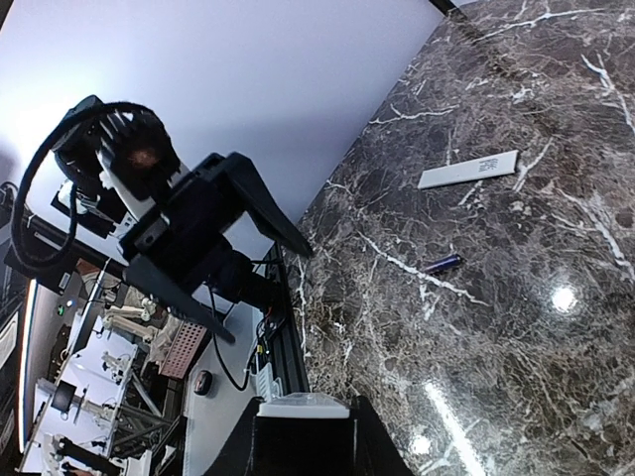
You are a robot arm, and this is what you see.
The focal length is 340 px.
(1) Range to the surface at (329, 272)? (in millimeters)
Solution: 536mm
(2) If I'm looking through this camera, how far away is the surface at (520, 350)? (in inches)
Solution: 8.4in
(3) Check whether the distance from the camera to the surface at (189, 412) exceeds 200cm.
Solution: no
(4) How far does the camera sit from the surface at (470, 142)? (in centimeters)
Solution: 37.9cm
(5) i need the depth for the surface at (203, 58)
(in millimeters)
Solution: 636mm
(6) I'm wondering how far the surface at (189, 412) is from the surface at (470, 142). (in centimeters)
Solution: 88.8cm
